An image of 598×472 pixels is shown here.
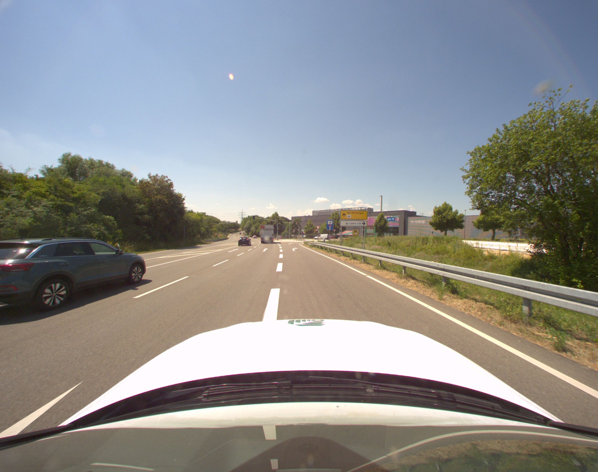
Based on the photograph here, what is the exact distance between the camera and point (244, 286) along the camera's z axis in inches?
270

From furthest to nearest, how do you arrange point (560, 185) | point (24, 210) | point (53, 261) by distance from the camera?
point (24, 210) → point (560, 185) → point (53, 261)

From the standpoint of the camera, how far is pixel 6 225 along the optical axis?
14.9 m

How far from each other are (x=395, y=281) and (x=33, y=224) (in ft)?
73.4

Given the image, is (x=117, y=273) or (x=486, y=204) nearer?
(x=117, y=273)

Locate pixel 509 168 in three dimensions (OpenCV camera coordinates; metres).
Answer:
(9.55, -3.03, 10.34)

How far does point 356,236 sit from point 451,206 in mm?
32709

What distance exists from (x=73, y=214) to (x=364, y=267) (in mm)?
23596

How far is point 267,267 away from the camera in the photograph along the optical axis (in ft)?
35.4

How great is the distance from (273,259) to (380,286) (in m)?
9.22

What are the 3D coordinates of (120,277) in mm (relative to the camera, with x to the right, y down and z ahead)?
(-5560, 1289, 6813)

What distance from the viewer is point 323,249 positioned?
2072cm

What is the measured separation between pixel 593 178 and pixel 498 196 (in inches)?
113

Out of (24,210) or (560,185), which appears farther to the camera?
(24,210)

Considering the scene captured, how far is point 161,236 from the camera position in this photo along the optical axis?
34.1m

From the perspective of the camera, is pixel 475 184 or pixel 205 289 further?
pixel 475 184

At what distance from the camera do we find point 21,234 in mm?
15619

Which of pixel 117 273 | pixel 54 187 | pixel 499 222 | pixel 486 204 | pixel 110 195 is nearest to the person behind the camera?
pixel 117 273

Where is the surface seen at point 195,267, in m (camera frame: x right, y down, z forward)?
(-5.51, 1.65, 11.46)

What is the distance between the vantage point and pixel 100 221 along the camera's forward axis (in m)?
22.5

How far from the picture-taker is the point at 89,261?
19.0ft

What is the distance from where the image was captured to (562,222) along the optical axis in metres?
9.10

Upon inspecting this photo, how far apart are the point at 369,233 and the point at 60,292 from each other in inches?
1436
